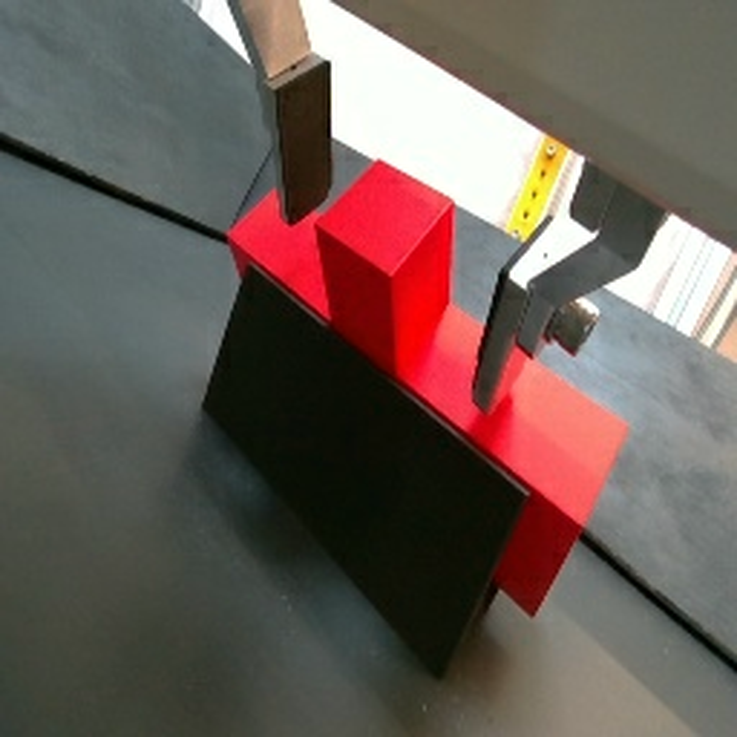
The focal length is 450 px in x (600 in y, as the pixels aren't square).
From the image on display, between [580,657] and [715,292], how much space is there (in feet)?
1.388

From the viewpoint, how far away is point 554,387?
13.8 cm

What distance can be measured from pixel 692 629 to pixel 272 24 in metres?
0.354

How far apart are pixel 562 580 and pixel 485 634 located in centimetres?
10.5

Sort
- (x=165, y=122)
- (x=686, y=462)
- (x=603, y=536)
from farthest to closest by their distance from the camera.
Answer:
(x=165, y=122) > (x=686, y=462) > (x=603, y=536)

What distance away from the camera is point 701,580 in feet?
0.971

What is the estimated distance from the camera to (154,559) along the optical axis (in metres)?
0.110

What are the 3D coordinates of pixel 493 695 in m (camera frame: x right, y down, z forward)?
(0.041, 0.075, 0.138)

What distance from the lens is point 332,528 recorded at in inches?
5.93

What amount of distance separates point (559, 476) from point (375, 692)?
0.066m

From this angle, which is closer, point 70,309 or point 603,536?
point 70,309

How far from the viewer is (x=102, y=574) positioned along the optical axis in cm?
10.0

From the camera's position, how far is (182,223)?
0.466 metres

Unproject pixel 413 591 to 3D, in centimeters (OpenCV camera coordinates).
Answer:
(1.6, 5.0, 13.5)

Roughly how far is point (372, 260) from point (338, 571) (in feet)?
0.248

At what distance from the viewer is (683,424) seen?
0.354 meters

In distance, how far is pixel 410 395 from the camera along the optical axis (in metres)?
0.140

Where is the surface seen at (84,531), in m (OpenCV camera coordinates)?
(-0.065, 0.028, 0.106)

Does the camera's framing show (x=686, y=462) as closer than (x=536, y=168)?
Yes

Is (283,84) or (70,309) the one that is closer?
(283,84)

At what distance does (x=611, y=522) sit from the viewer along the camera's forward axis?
319 mm

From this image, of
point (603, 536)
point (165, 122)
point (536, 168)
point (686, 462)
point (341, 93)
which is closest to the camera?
point (603, 536)

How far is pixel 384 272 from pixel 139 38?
0.449m
